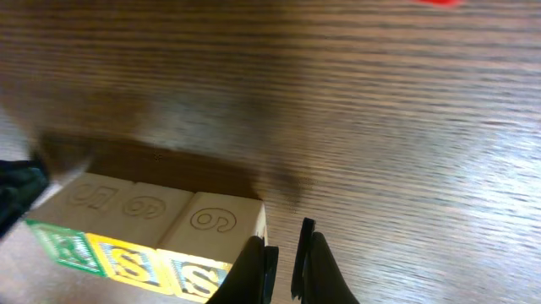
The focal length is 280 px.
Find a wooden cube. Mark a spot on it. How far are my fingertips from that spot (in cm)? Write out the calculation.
Where the fingertips would meet: pixel (267, 251), depth ≈ 9.5 cm
Wooden cube: pixel (222, 219), depth ≈ 10.5 cm
Forward = object depth − fingertip depth = 10.5 − 9.5 = 1.0 cm
Right of the fingertips ≈ -1.7 cm
Down from the fingertips ≈ -0.9 cm
Distance = √(forward² + right² + down²) = √(1.0² + (-1.7)² + (-0.9)²) = 2.2 cm
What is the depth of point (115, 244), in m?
0.100
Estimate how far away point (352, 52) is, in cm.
7.6
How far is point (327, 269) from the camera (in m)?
0.066
